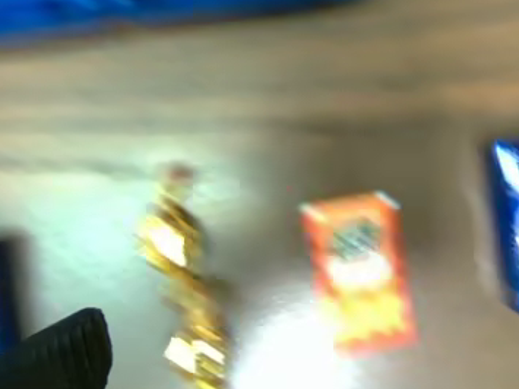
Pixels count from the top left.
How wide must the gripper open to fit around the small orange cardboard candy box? Around 39 mm
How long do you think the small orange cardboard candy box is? Around 73 mm
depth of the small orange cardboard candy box Around 206 mm
